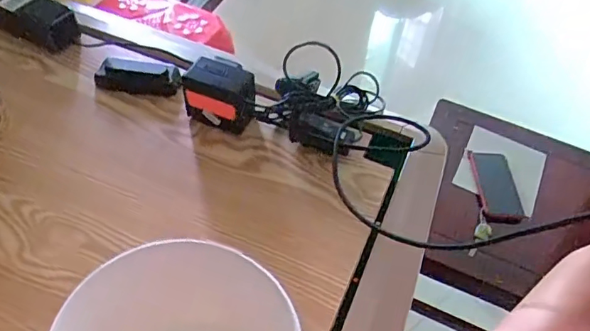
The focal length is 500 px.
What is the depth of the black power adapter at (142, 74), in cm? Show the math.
Opposite edges: (95, 72), (180, 83)
Physical span ≈ 11.6 cm
Span in pixels = √((180 − 95)² + (83 − 72)²) = 86 px
Depth = focal length × physical span ÷ span in pixels = 500 × 11.6 ÷ 86 = 67.4 cm
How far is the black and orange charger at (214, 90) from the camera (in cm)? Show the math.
Opposite edges: (218, 57), (218, 127)
Physical span ≈ 8.6 cm
Span in pixels = 127 − 57 = 70 px
Depth = focal length × physical span ÷ span in pixels = 500 × 8.6 ÷ 70 = 61.4 cm
